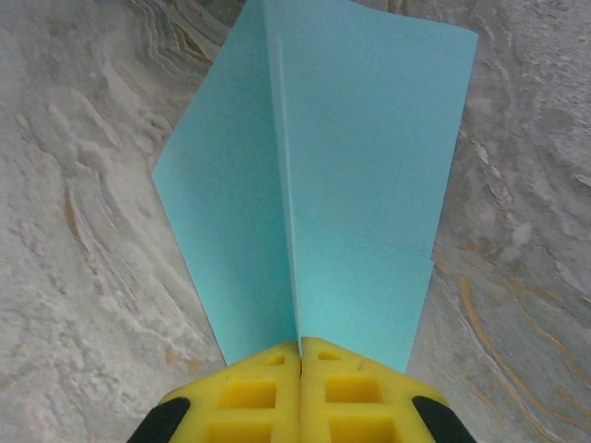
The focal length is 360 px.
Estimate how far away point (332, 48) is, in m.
0.14
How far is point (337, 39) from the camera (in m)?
0.14
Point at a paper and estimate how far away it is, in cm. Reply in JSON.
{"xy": [302, 171], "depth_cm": 12.7}
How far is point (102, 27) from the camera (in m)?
0.15
